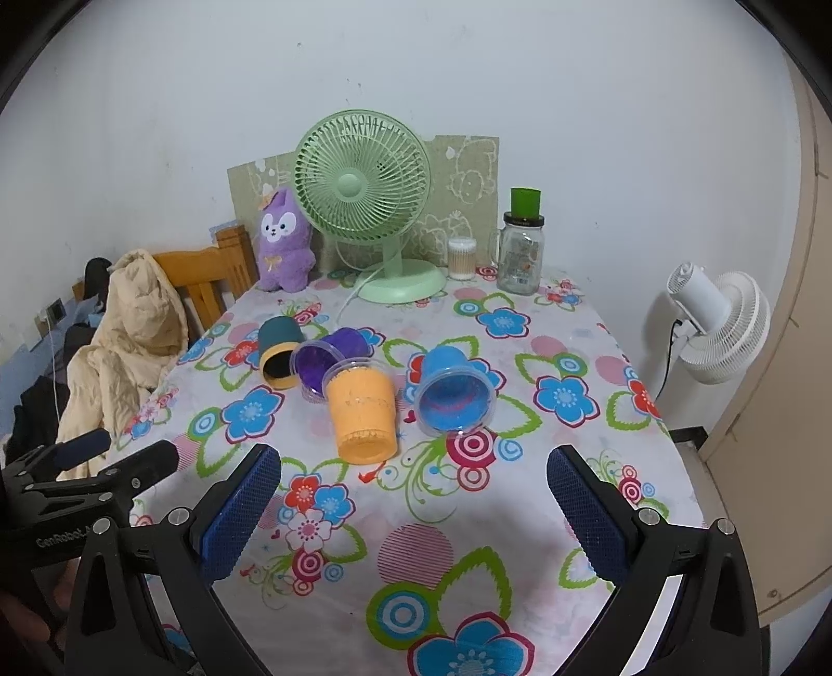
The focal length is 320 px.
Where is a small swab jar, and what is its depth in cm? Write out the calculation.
Position in the image: (462, 258)
Edges: (462, 236), (462, 280)
Size in the image = 280 − 236 = 44 px
True size ≈ 8.6 cm
Distance from the camera = focal length × true size ÷ size in the image = 320 × 8.6 ÷ 44 = 62.5 cm
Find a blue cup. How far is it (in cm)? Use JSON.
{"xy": [453, 390], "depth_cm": 34.8}
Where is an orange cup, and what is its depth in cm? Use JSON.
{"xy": [362, 411], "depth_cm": 26.9}
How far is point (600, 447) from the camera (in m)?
0.28
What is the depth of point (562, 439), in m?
0.29
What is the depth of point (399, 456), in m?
0.29
